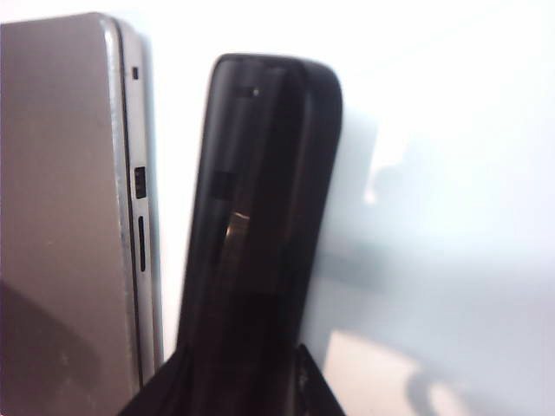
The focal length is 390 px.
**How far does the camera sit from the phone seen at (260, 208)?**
12.2 cm

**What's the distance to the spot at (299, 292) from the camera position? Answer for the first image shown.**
13.5 cm

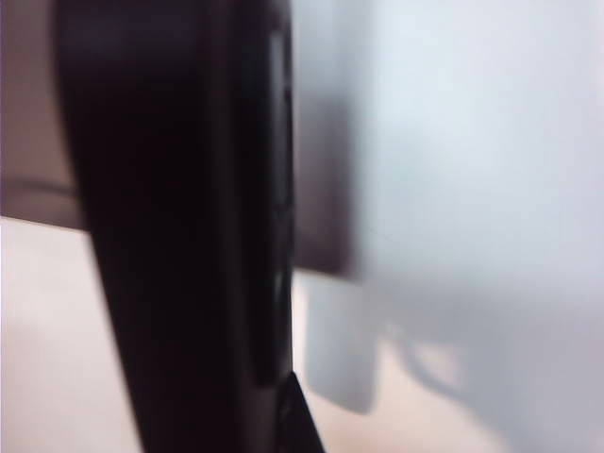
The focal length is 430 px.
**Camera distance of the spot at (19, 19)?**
15.8 cm

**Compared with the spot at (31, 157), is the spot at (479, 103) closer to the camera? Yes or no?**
Yes

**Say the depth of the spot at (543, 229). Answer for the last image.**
14.1 cm

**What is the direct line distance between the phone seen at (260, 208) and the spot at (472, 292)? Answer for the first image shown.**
7.3 cm

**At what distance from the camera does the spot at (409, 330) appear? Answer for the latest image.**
16.8 cm

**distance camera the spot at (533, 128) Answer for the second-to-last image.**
11.0 cm

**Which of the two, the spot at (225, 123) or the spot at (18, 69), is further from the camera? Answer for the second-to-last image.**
The spot at (18, 69)

